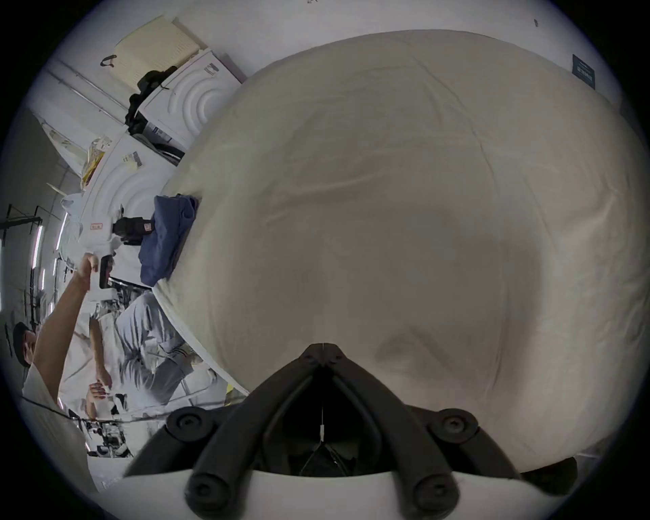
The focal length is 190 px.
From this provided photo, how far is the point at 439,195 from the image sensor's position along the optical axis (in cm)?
12.9

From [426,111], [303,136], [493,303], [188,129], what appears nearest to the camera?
[493,303]

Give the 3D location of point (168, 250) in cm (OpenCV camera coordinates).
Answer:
(-28.2, -1.9, 27.3)

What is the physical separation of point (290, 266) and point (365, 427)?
0.147 m

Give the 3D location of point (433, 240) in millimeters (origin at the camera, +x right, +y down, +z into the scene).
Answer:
(81, -15, 128)

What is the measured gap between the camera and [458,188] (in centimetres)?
12.3

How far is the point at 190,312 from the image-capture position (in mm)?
233

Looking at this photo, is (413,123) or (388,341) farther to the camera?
(413,123)

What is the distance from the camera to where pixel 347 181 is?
0.168 m

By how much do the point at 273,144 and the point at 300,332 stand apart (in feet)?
0.826

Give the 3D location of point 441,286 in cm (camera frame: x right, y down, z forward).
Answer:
(8.3, 1.8, 12.1)

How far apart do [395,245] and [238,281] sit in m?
0.166

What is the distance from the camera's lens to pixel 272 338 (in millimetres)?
168

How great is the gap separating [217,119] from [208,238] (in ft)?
1.994

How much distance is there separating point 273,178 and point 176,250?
0.801 ft

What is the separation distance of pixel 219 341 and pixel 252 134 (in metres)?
0.343

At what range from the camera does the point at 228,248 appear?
0.223 meters

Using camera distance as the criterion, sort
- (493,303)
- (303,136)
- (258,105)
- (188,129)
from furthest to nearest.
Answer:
(188,129) → (258,105) → (303,136) → (493,303)

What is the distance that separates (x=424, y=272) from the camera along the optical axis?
12.8cm

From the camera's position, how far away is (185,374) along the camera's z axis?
61.3 centimetres

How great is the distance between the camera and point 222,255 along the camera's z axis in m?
0.224

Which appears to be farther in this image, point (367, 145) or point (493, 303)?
point (367, 145)
